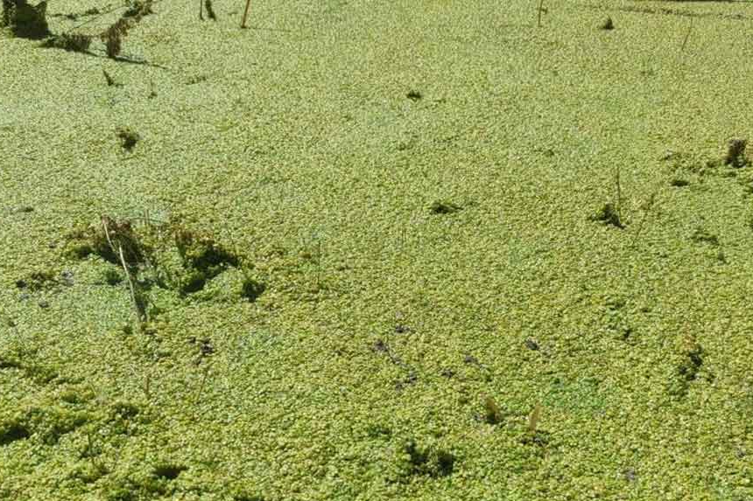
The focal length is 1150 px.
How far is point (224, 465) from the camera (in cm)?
288.7
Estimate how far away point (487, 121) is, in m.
4.45
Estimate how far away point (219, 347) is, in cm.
322.9
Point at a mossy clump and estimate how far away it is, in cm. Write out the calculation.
Position in the image: (113, 243)
Endpoints: (67, 236), (155, 249)
Size in the image = sqrt((155 - 67)^2 + (249 - 236)^2) = 89 px
Actual size ≈ 27.7 cm
Distance from the camera = focal length * actual size / size in the image = 1150 * 27.7 / 89 = 357.9 cm
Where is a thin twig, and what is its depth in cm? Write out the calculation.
Position in the image: (125, 271)
Endpoints: (103, 216), (144, 320)
Size in the image = sqrt((144 - 103)^2 + (320 - 216)^2) = 112 px
Actual size ≈ 32.4 cm
Distance from the camera = focal length * actual size / size in the image = 1150 * 32.4 / 112 = 332.7 cm
